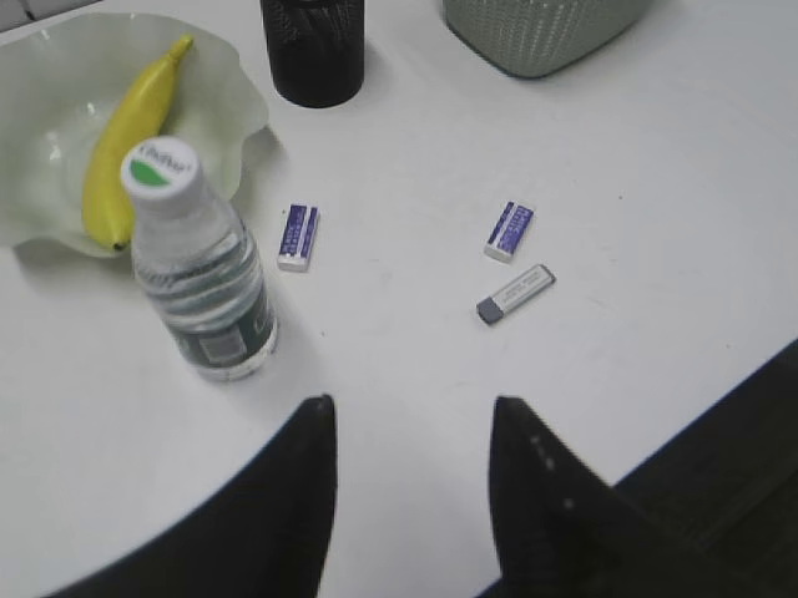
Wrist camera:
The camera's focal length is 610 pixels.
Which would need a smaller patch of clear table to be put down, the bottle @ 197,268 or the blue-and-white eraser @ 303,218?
the blue-and-white eraser
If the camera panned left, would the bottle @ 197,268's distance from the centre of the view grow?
no
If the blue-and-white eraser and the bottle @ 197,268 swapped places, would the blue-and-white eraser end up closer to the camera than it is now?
yes
